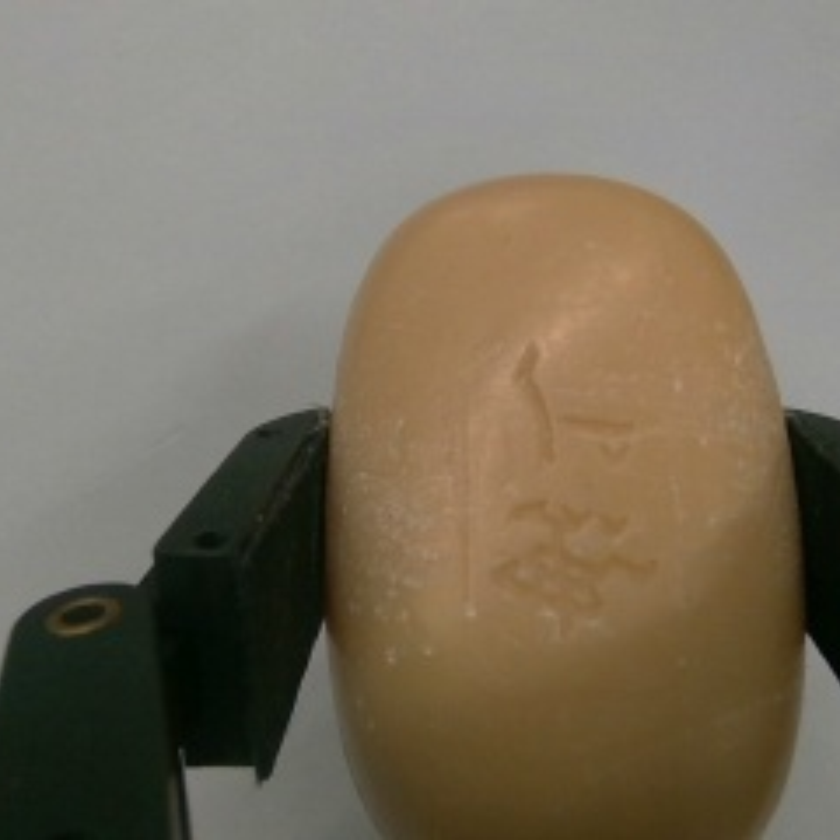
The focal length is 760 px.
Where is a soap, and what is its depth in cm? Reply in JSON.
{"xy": [568, 551], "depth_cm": 7.4}
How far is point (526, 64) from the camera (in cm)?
23.2
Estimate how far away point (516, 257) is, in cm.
8.6
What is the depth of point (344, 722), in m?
0.08
